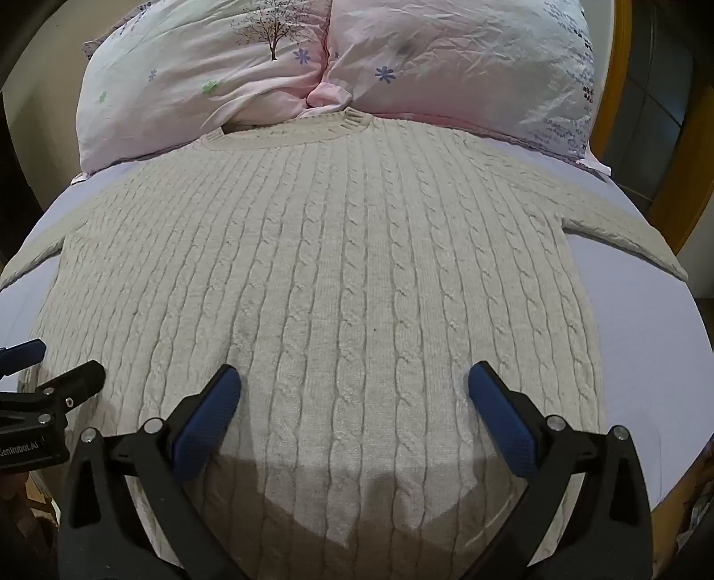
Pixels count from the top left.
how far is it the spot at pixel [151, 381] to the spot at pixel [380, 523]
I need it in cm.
approximately 11.8 centimeters
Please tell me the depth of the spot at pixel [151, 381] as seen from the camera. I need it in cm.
approximately 10.0 centimeters
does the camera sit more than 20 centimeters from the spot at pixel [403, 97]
yes
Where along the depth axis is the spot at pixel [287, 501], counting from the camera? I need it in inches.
approximately 3.1 inches
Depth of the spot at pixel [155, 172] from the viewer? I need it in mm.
approximately 229 millimeters
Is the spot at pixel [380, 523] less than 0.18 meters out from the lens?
yes
